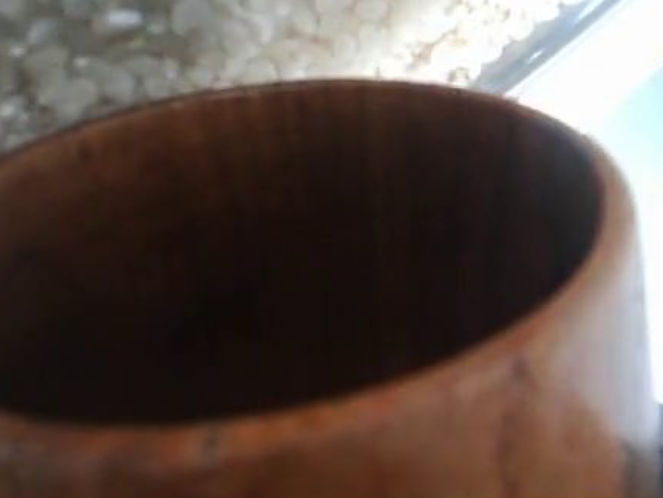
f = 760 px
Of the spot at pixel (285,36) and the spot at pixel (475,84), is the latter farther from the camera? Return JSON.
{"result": true}
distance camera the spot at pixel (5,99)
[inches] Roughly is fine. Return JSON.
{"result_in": 3}
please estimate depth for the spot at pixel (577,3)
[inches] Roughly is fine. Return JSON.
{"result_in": 5}
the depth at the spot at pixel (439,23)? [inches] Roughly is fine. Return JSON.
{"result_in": 5}
